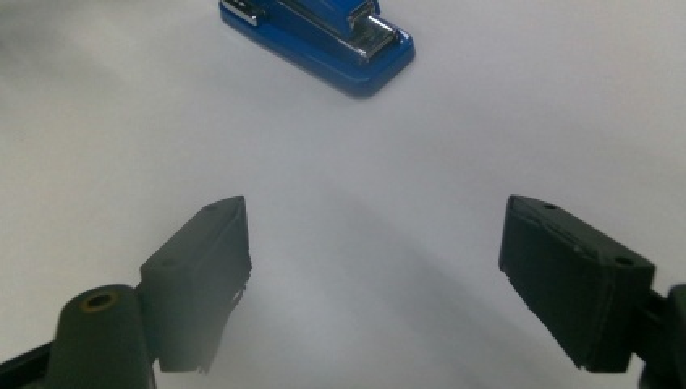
### Of the spot at pixel (586, 180) and the spot at pixel (224, 51), is the latter farther from the camera? Answer in JSON.
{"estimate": true}

### Work out how far the spot at pixel (562, 308) is from the camera's viewpoint. Use mm. Answer in JSON.
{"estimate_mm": 75}

### Depth of the spot at pixel (398, 65) from the viewer? Use mm. Answer in JSON.
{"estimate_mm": 191}

### Which one is closer to the lens, the spot at pixel (52, 156) or the spot at pixel (597, 239), in this image? Answer in JSON.
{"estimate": "spot at pixel (597, 239)"}

### Could you estimate how far the spot at pixel (332, 234) is from the camera? Use mm. Answer in JSON.
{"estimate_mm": 154}

